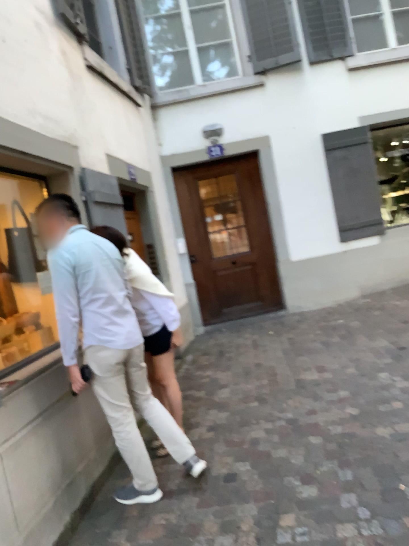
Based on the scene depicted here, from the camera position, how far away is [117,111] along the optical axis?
14.1ft

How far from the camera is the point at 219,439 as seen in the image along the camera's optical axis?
3.03 metres

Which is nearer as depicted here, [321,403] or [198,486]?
[198,486]

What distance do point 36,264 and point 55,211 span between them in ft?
3.52

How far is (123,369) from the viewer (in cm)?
242

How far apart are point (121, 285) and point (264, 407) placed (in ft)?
5.16

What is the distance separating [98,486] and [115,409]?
66 centimetres

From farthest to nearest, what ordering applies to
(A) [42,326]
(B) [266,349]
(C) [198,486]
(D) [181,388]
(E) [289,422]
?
(B) [266,349] → (D) [181,388] → (A) [42,326] → (E) [289,422] → (C) [198,486]

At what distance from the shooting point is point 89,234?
2547mm

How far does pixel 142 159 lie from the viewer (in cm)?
469

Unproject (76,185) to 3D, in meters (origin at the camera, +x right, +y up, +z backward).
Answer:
(-0.90, 0.58, -3.27)

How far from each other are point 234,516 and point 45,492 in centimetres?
92

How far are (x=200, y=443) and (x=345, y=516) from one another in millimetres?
1160

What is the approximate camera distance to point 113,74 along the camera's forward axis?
4.22 m

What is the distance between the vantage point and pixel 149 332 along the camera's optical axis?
9.83 ft

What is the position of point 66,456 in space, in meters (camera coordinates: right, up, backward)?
(-0.73, -1.00, -2.43)

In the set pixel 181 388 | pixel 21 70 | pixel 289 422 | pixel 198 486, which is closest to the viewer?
pixel 198 486

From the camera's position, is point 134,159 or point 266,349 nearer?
point 134,159

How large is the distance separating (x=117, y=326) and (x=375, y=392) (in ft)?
6.25

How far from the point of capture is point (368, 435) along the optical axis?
267 cm

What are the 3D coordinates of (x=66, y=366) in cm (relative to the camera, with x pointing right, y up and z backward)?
(-73, -53, -243)

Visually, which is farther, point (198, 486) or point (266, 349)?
point (266, 349)

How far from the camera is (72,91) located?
3393mm
